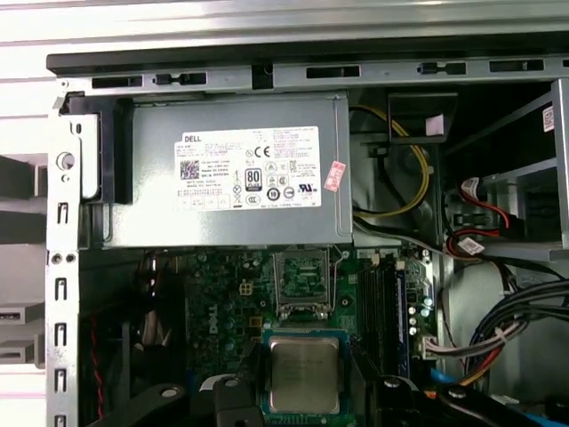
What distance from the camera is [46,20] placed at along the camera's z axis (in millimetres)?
364

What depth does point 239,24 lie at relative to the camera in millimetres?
355

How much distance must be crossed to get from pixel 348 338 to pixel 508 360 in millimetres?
262

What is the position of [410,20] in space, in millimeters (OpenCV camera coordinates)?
(126, -197, 348)

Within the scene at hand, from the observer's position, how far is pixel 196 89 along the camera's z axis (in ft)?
0.591

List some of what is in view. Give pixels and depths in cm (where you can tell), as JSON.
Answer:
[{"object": "chip", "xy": [304, 374], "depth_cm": 14.9}, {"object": "small pink sticker", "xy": [335, 174], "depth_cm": 18.5}, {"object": "grey power supply", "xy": [223, 170], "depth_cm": 18.7}, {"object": "white printed label", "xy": [250, 170], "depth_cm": 18.7}, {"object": "yellow cable", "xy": [424, 179]}]

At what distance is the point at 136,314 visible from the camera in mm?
202

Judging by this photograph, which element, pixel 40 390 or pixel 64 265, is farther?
pixel 40 390

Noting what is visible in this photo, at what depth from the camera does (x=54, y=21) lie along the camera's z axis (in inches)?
14.29

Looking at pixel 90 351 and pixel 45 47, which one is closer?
pixel 90 351

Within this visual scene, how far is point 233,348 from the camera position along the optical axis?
0.323m

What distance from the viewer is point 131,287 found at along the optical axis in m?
0.250

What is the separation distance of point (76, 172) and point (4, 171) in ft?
0.694

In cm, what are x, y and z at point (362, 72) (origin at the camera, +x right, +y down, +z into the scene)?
(3.9, -7.4, 17.7)

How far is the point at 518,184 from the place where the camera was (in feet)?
0.817

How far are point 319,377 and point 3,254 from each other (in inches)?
14.06

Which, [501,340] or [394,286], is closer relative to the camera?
[501,340]

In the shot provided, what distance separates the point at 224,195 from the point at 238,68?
6.6 cm
